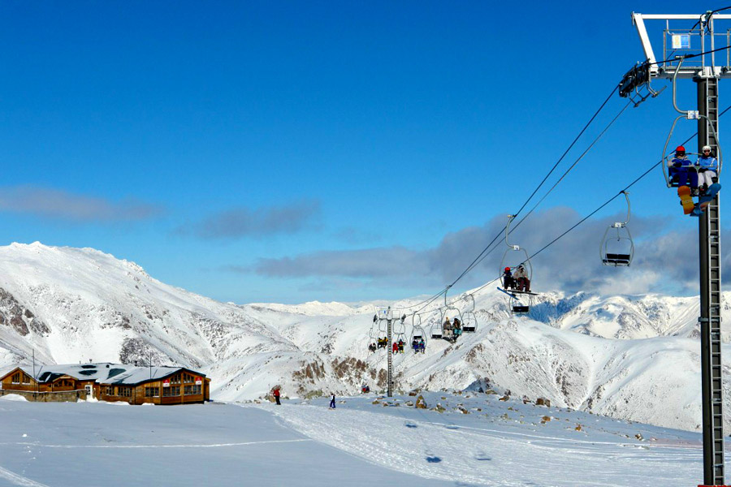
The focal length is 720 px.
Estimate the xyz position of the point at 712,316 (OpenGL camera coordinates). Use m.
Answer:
(8.38, -1.75, -17.34)

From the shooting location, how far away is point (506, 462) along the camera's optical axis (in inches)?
1404

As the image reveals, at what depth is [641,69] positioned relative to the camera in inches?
734

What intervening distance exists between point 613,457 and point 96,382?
181 ft

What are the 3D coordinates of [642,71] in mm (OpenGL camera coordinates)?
(7152, 4442, -18594)

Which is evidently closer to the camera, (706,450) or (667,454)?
(706,450)

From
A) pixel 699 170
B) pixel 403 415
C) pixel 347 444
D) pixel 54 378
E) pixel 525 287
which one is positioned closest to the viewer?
pixel 699 170

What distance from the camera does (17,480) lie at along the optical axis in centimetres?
2039

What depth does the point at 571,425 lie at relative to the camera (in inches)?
2248

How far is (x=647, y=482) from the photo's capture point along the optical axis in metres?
29.4

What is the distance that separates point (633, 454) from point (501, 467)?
1164 centimetres

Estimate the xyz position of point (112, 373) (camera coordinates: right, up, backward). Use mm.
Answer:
(-26939, -13881, -76562)

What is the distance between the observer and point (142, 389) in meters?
69.9

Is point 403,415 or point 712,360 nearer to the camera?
point 712,360

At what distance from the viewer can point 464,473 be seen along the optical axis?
30703 mm

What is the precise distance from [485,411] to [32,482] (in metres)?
48.1

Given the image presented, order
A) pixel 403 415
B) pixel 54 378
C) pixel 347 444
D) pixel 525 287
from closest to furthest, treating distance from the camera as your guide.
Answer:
1. pixel 525 287
2. pixel 347 444
3. pixel 403 415
4. pixel 54 378

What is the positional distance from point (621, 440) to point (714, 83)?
37784mm

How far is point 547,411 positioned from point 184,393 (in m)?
35.5

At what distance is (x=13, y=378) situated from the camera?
74.4m

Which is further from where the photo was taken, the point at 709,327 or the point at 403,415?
the point at 403,415

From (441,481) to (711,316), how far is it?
46.2ft

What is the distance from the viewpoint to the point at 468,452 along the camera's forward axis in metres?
38.5
